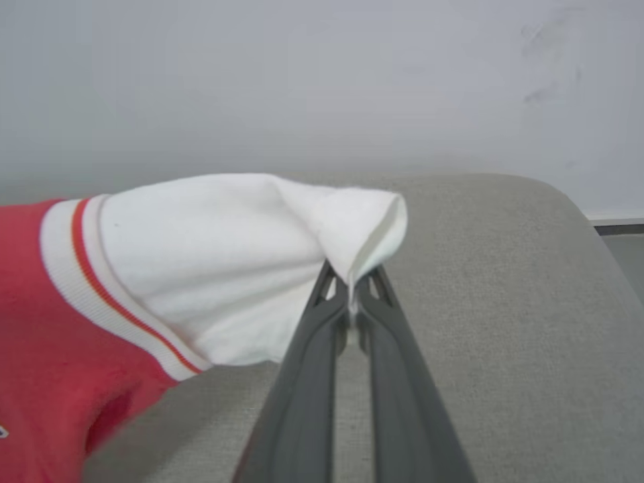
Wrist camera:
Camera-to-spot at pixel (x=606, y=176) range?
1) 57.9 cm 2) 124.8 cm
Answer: 1)
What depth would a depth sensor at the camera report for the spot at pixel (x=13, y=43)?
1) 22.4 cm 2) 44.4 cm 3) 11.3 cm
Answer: 2)
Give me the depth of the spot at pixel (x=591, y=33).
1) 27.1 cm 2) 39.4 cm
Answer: 2)
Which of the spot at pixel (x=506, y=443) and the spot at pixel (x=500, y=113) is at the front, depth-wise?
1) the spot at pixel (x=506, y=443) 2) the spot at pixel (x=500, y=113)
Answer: 1)
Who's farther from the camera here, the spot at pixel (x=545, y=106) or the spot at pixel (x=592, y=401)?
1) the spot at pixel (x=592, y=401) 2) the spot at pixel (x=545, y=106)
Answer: 2)
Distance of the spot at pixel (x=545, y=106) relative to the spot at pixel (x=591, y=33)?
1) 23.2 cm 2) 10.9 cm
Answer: 2)
